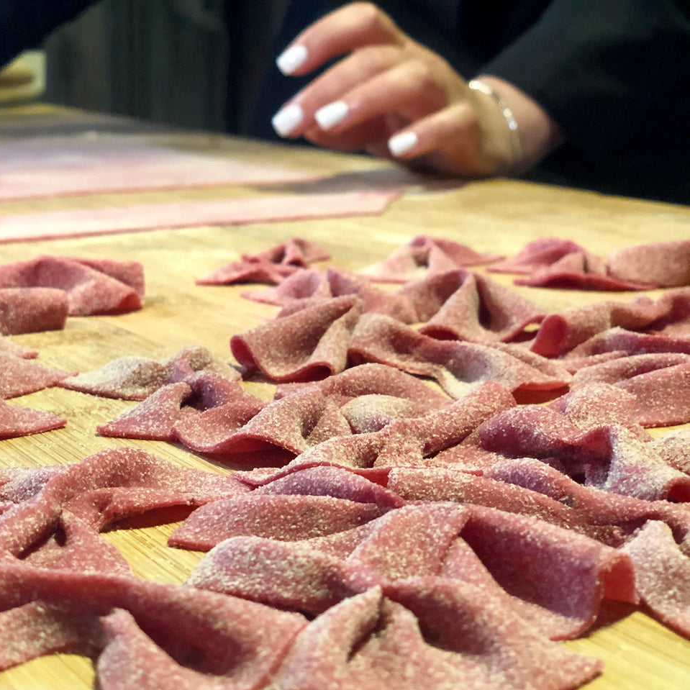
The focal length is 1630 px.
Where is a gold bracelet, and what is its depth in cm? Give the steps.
Position in the image: (509, 121)
Endpoints: (477, 79), (519, 165)
Apparent size = √((519 - 477)² + (165 - 79)²) = 96 px
Real size ≈ 5.2 cm
Depth = focal length · real size / apparent size = 1630 · 5.2 / 96 = 88.3 cm
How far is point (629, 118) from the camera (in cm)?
90.5
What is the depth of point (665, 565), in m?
0.454
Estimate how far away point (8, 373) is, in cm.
54.5
